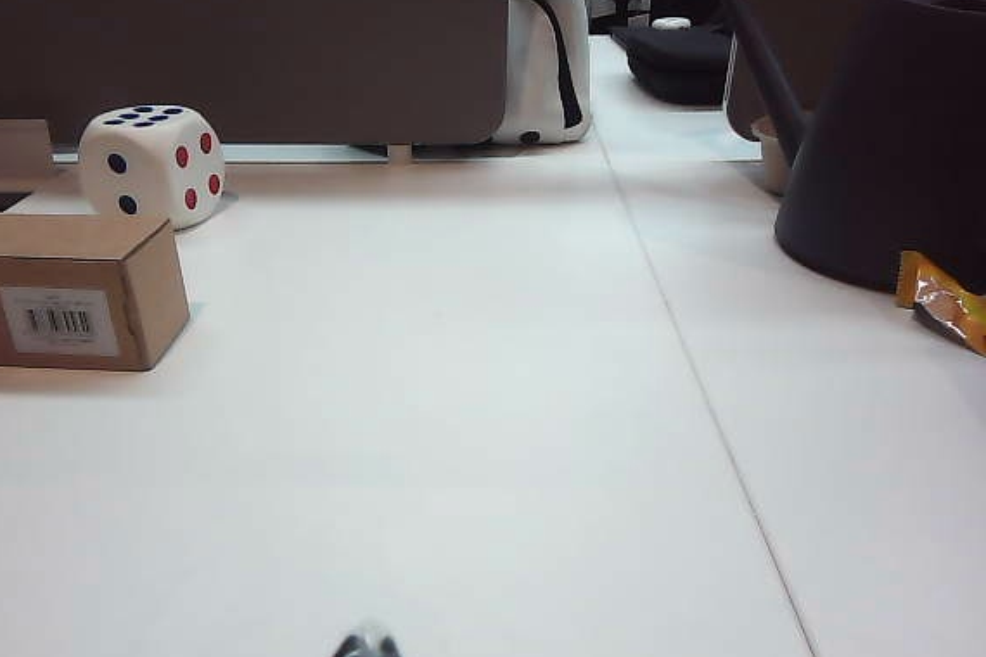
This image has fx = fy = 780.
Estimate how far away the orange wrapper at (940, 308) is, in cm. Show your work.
Real span ≈ 2.9 cm
Endpoints: (928, 327), (957, 284)
Span in the image = sqrt((957 - 928)^2 + (327 - 284)^2) = 52 px
Distance = focal length * real span / span in the image = 780 * 2.9 / 52 = 43.5 cm
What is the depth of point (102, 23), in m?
0.695
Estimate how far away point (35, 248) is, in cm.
42.5
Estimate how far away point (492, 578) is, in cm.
30.1
